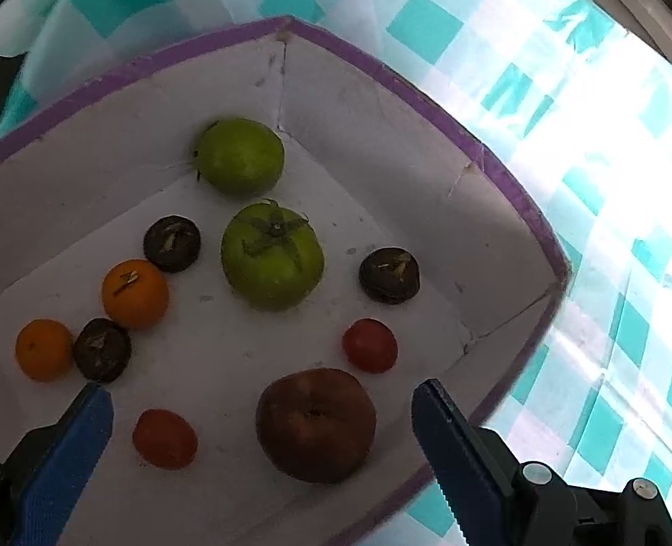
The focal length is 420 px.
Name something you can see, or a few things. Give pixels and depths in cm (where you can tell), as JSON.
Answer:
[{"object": "white tray", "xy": [405, 111], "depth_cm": 24.5}, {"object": "checked desk", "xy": [636, 247]}, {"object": "tomato", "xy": [272, 255], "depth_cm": 23.7}, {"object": "brown apple", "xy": [316, 425], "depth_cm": 20.1}]

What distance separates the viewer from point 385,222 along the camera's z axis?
31.6 cm

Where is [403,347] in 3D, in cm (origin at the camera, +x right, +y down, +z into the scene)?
(4.8, 5.1, 28.5)

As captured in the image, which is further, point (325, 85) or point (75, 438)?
point (325, 85)

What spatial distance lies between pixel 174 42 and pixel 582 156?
0.383 metres

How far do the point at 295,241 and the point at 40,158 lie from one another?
6.55 inches

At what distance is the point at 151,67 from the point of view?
0.218 meters

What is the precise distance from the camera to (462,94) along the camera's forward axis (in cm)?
36.8

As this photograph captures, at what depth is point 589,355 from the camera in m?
0.317

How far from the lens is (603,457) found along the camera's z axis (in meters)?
0.281

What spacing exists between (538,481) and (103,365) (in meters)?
0.240

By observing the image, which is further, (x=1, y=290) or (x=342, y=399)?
(x=1, y=290)

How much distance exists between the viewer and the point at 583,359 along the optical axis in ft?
1.033

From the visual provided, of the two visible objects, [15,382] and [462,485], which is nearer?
[462,485]

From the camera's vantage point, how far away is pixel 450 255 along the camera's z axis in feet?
0.933

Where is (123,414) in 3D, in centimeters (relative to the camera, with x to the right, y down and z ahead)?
(-13.3, 9.2, 23.2)

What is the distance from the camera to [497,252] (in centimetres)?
24.6

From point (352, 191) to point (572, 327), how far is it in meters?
0.224
